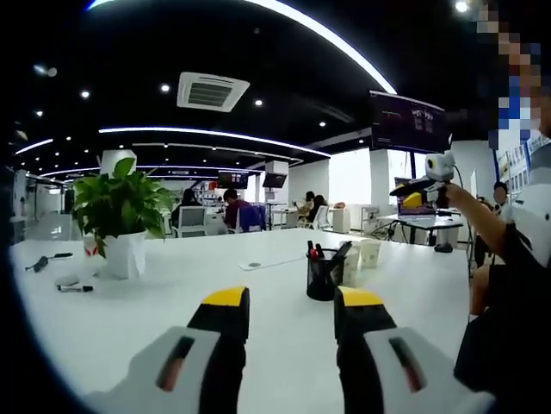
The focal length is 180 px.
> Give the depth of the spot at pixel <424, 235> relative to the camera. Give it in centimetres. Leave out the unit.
246.5
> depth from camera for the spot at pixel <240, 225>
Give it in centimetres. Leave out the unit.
245.9
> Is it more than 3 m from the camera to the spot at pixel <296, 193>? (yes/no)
Yes
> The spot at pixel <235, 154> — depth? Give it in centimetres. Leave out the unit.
567.9
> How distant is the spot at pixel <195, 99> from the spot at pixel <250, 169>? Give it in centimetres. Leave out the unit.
367.3
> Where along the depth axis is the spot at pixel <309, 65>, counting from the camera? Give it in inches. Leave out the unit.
75.8
